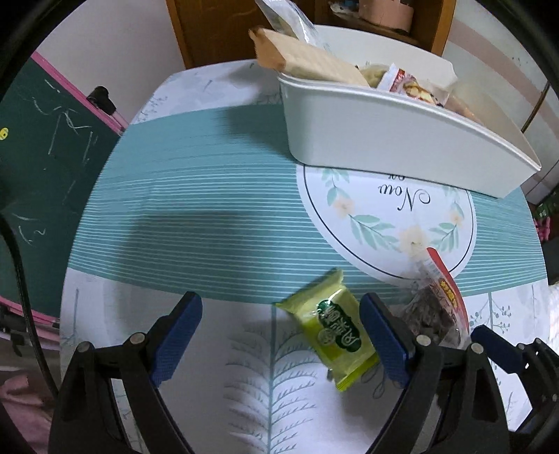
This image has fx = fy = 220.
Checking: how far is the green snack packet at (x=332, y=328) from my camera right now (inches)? 4.6 inches.
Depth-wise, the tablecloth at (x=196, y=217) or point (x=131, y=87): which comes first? The tablecloth at (x=196, y=217) is closer to the camera.
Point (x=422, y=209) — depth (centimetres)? The depth is 16.5 centimetres.
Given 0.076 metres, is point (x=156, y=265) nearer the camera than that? No.
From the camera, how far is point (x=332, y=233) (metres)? 0.160 metres.
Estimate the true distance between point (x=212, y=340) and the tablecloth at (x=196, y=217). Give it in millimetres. Just about 100 millimetres.
